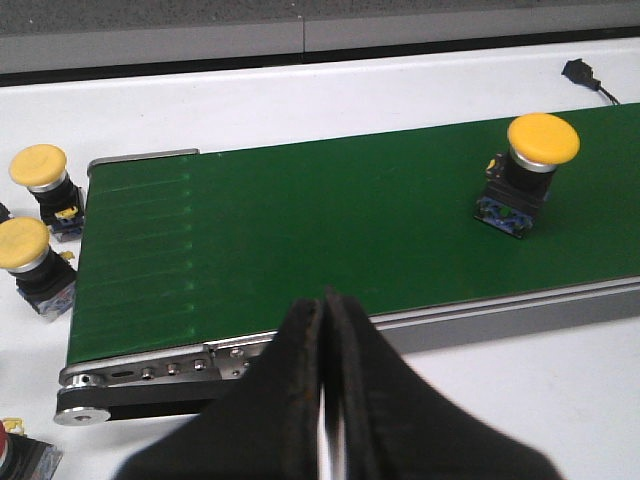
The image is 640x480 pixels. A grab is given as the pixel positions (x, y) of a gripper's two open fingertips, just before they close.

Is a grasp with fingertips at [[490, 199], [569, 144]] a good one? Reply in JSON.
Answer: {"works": true}

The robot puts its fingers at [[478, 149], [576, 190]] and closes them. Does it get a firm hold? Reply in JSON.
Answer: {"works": true}

